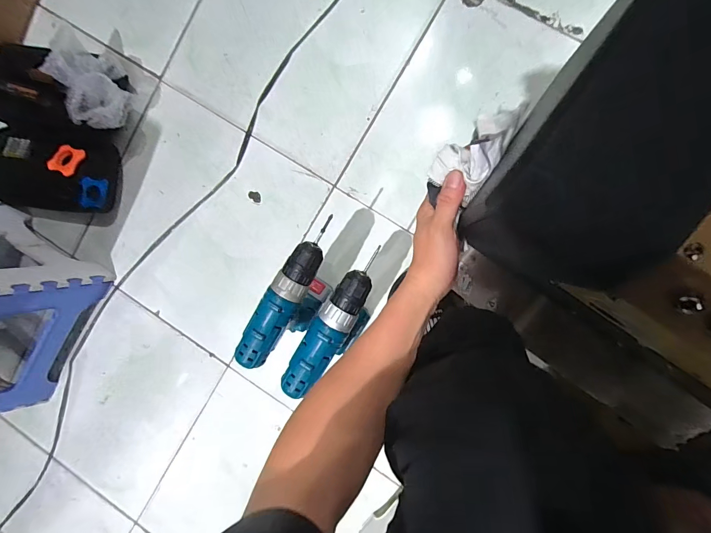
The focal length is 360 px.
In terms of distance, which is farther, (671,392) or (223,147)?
(223,147)

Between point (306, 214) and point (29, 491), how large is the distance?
0.84 meters

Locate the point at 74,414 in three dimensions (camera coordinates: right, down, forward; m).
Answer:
(-0.596, 0.314, 0.764)

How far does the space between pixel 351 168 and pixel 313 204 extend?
0.303 ft

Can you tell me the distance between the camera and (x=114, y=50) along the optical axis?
0.70m

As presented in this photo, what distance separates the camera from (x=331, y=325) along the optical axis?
17.76 inches

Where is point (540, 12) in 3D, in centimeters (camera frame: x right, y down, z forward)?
(30.1, -41.3, 58.6)

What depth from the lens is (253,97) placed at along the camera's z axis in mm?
665

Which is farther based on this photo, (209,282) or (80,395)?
(80,395)

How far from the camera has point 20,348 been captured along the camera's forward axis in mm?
795

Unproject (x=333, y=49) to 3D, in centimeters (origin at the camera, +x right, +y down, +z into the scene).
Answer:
(-3.8, -37.8, 62.8)

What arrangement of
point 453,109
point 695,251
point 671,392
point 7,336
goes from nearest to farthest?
point 695,251
point 671,392
point 453,109
point 7,336

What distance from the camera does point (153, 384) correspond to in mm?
745

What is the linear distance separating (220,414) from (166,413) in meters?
0.12

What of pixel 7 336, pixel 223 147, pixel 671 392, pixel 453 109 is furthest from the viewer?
pixel 7 336

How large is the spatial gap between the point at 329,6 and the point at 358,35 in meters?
0.08

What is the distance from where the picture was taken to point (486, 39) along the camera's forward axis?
1.955ft

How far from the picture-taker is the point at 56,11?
2.366 ft

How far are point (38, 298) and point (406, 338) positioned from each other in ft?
2.15

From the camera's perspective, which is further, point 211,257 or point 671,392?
point 211,257

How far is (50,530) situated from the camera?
0.80 meters

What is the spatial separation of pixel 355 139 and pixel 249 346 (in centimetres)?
39.3

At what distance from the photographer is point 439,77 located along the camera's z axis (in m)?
0.60
